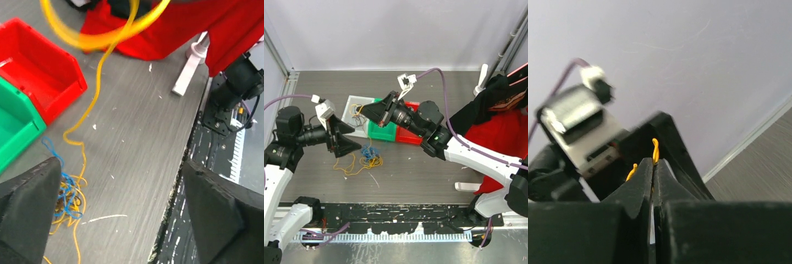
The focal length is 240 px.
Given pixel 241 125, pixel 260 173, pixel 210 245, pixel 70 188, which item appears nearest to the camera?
pixel 210 245

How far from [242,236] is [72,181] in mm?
361

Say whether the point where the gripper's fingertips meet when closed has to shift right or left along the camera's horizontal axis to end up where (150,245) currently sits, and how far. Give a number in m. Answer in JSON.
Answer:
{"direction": "right", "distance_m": 0.038}

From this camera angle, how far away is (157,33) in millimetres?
604

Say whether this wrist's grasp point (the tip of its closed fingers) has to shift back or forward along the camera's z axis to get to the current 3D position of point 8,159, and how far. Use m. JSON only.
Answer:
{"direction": "forward", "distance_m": 0.206}

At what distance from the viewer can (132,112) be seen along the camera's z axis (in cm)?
51.9

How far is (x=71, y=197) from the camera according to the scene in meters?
0.391

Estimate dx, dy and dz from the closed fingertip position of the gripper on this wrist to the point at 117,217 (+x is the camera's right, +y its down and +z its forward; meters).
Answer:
(-0.018, 0.129, 0.256)

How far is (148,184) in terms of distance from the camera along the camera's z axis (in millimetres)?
454

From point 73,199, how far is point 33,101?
174 millimetres

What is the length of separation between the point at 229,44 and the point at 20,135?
45.0 centimetres

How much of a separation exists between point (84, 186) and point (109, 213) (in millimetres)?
64

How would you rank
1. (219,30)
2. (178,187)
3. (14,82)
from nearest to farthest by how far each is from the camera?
1. (14,82)
2. (178,187)
3. (219,30)

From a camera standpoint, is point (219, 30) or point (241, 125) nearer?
point (219, 30)

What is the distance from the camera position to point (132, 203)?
0.426 meters

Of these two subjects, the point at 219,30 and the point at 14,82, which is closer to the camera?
the point at 14,82

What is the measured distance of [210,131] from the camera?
22.33 inches

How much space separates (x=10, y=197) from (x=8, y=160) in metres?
0.309

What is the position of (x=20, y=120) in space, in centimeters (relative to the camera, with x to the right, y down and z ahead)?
(-19.9, -2.0, 41.8)

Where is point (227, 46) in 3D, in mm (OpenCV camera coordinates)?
(203, -182, 513)

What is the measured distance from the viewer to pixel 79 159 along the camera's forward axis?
430mm

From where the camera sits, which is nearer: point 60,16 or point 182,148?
point 182,148

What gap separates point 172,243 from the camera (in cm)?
41.5

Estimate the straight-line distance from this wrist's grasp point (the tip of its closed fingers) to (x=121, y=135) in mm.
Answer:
335

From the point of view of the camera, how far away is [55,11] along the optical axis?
0.589 metres

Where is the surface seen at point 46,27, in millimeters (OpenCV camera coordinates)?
(-204, -247, 553)

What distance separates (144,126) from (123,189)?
14.7 cm
